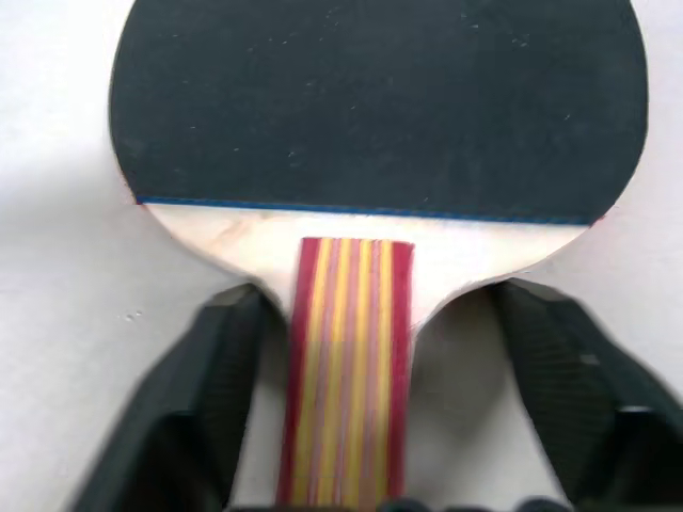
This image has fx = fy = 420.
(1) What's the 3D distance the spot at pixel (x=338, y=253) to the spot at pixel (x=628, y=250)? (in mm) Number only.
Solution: 82
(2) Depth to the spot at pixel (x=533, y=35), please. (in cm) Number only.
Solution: 11.0
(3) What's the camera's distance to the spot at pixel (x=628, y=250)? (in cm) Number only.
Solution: 11.3
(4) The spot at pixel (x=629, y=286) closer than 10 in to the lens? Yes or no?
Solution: yes
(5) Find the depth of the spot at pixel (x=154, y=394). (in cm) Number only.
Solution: 6.4
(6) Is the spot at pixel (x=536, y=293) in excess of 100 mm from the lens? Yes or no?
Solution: no
